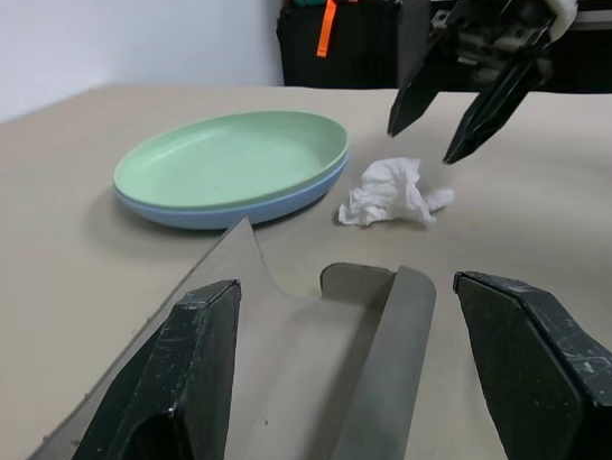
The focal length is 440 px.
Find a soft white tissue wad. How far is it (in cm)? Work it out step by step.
Location: (387, 195)
Edges: (350, 191), (452, 191)
Span in the image = 452 - 350 = 102 px
Real span ≈ 7.2 cm
Distance from the camera = focal length · real span / span in the image = 440 · 7.2 / 102 = 31.1 cm
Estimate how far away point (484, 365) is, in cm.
8.8
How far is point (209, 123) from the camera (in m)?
0.435
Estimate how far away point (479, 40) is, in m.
0.262
